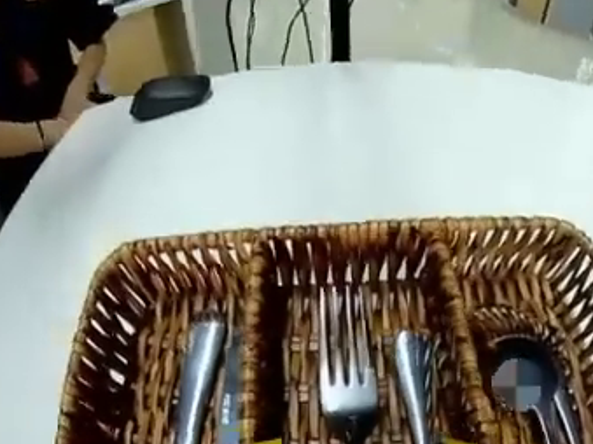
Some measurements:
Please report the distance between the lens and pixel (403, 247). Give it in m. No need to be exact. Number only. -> 0.17
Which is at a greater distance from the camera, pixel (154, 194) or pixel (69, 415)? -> pixel (154, 194)
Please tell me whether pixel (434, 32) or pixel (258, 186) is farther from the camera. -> pixel (434, 32)
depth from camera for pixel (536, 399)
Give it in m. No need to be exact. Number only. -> 0.13
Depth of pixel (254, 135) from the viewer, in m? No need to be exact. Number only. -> 0.34
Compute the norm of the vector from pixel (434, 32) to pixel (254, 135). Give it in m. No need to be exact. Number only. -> 3.42
